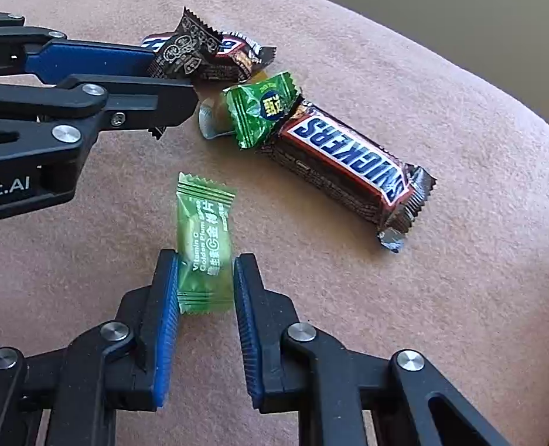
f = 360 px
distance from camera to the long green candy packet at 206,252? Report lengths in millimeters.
122 millimeters.
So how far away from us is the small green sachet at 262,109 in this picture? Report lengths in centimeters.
14.5 centimeters.
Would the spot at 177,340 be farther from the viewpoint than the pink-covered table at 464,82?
Nope.
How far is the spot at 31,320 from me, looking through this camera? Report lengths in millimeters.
118 millimeters.
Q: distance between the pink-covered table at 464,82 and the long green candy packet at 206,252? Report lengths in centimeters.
18.4 centimeters.
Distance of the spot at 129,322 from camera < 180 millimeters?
Yep.
